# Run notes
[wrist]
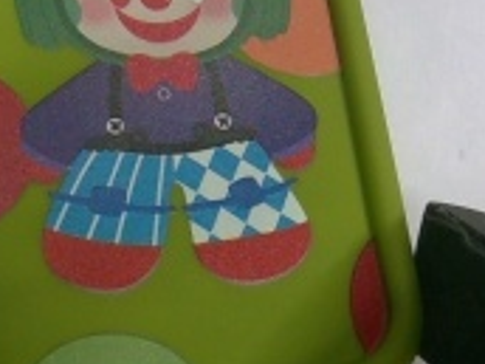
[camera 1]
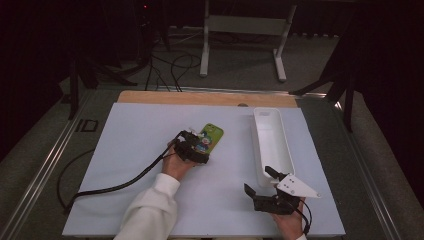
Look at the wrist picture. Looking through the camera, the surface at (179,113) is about 9.5 cm away.
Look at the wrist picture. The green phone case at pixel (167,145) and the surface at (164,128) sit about 0.3 cm from each other.
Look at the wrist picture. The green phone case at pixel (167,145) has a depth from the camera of 9.3 cm.
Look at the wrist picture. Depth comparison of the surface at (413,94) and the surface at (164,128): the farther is the surface at (413,94).
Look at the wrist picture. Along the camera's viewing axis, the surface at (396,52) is 13.0 cm out.
